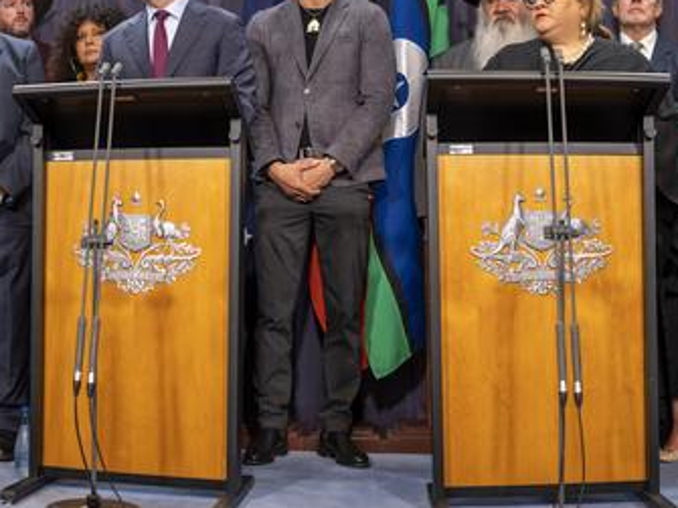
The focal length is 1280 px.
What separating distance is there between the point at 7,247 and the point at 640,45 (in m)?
2.50

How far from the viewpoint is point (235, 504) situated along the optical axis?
139 inches

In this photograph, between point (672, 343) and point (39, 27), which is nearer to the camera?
point (672, 343)

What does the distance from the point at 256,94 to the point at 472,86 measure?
1050mm

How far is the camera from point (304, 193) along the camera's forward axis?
13.4ft

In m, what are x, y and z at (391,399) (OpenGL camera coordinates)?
(0.20, -0.56, -4.94)

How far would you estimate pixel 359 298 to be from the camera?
4.23 meters

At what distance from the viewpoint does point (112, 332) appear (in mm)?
3547

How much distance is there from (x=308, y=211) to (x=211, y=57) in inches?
23.4

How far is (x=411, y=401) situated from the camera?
196 inches

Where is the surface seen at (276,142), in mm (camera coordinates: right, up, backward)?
(-204, 362, -4147)

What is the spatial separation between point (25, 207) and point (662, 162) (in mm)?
2146

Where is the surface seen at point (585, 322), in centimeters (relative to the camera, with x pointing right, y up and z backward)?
(66, -18, -350)

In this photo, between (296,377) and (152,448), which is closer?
(152,448)

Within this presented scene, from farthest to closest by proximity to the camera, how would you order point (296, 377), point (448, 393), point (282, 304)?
point (296, 377) > point (282, 304) > point (448, 393)

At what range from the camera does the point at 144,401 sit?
3.54 meters

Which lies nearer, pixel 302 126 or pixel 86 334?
pixel 86 334

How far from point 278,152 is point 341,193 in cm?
24

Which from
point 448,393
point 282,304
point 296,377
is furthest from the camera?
point 296,377

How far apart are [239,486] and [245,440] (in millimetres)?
962

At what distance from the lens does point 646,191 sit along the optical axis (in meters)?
3.51

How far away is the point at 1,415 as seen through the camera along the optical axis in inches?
167

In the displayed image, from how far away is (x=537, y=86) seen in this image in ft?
11.1
